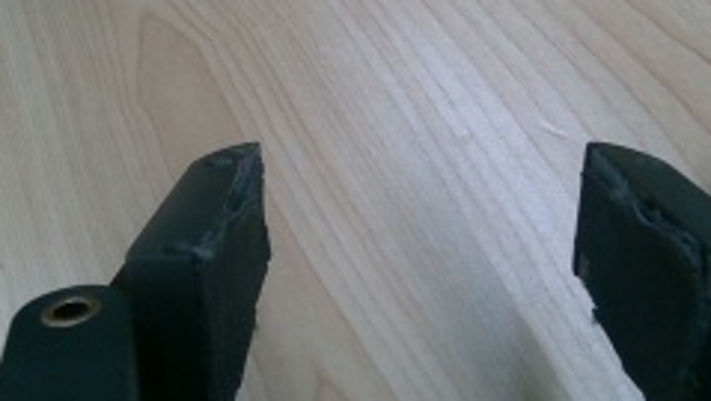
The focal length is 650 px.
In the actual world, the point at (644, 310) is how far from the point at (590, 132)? 8.9 cm
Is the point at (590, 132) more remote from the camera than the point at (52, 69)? no
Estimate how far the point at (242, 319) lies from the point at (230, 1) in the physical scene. 14.3 cm
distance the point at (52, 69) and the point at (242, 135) 7.1 cm
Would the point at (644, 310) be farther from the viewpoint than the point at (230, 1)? no
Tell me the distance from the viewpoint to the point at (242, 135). 18.0 cm
